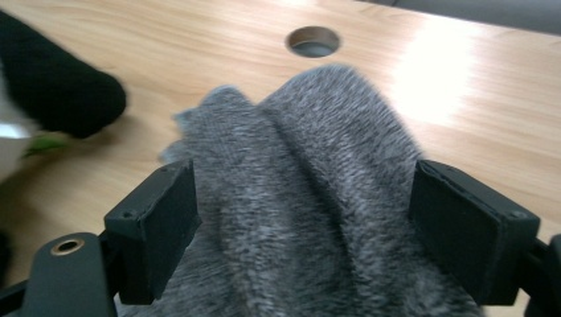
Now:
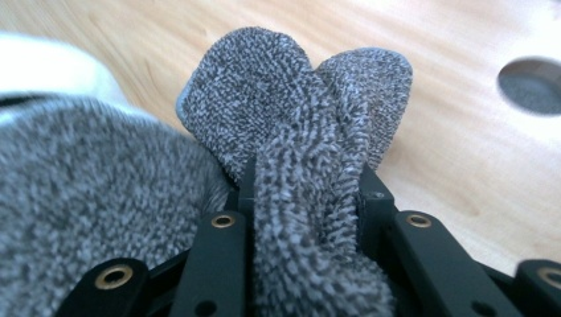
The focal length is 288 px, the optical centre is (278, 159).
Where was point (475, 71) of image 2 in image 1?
[272, 39]
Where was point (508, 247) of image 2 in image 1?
hidden
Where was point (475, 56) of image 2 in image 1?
[271, 29]
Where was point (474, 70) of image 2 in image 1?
[271, 38]
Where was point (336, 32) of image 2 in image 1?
[165, 29]
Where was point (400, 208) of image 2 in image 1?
hidden
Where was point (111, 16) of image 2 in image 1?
out of view
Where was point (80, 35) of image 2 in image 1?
out of view
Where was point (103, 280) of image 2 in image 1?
on the gripper
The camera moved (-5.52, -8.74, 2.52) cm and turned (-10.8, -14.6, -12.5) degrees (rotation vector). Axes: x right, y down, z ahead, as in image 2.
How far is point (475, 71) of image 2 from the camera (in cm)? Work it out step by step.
Match in image 1: (272, 39)
Lens distortion: small
Without the rotation = (272, 39) rotated by (10.8, 14.6, 12.5) degrees = (387, -27)
Shift in y = -27 - 71 = -98 px
Pixels from centre = -27 - 159 = -186 px
Depth = (focal length * move down - pixels from centre * move ahead) / shift = (288 * (-8.74) - (-186) * 2.52) / (-98) = (-2517.12 - (-468.72)) / (-98) = -2048.4 / (-98) = 20.9 cm
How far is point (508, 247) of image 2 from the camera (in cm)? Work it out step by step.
Match in image 1: hidden, so can't triangulate
Estimated depth: about 15.5 cm
